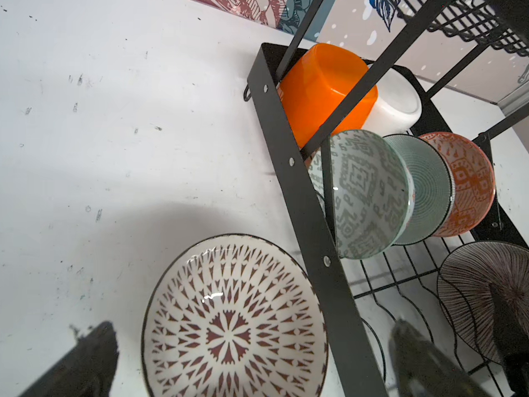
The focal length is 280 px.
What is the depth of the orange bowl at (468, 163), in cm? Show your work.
True size ≈ 10.2 cm
Edges: (454, 134), (467, 231)
Size in the image = √((467 - 454)² + (231 - 134)²) = 98 px
Distance from the camera = focal length × true size / size in the image = 280 × 10.2 / 98 = 29.1 cm
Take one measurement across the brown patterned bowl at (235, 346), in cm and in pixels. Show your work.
True size ≈ 11.3 cm
Edges: (142, 331), (325, 331)
Size in the image = 325 - 142 = 183 px
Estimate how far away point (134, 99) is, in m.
0.33
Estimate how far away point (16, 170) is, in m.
0.24
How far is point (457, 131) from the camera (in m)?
0.57
